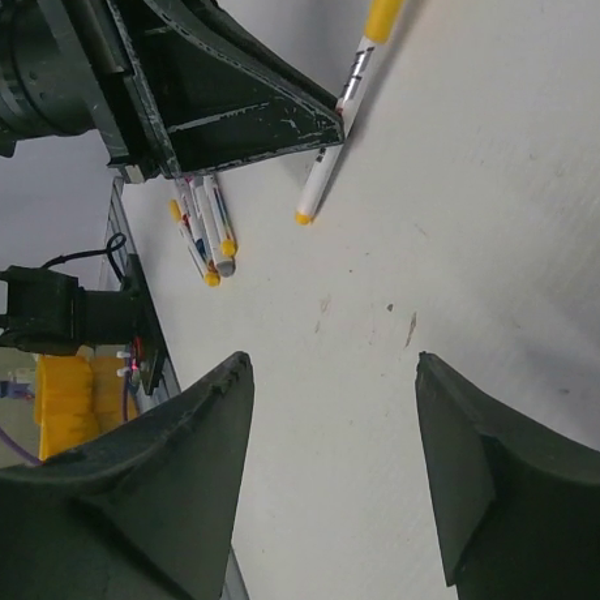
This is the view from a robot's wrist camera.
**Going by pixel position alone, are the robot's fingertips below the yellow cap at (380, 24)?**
yep

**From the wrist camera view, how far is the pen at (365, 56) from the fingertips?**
14.0 centimeters

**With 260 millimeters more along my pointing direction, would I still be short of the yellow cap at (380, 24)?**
nope

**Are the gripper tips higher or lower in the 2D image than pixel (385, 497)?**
higher

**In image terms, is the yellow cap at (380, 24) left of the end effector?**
nope

